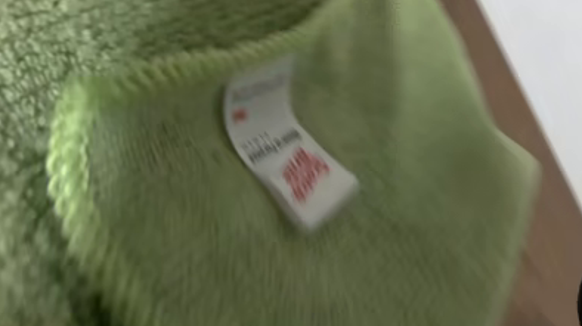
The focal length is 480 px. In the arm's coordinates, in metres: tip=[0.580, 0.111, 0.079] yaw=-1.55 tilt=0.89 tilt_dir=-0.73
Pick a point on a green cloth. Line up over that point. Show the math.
Green cloth: at (108, 248)
Going straight down, the gripper lands at: (187, 234)
Error right in the picture ≈ -0.037 m
Error up in the picture ≈ 0.005 m, after correcting for the viewing angle (in raw pixels, the point is below the landing spot)
Picture right, in the arm's axes = (cos(yaw), sin(yaw)) = (cos(-1.55), sin(-1.55)) = (0.021, -1.000)
Picture up, in the arm's axes = (-sin(yaw), cos(yaw)) = (1.000, 0.021)
Move = error right × picture right + error up × picture up = -0.037 × (0.021, -1.000) + 0.005 × (1.000, 0.021) = (0.004, 0.037) m
Target = tip + move = (0.580, 0.111) + (0.004, 0.037) = (0.584, 0.148) m
Length of the move = √(0.004² + 0.037²) = 0.037 m
Already lined up (within 0.02 m)? 0.037 ≥ 0.02, so no
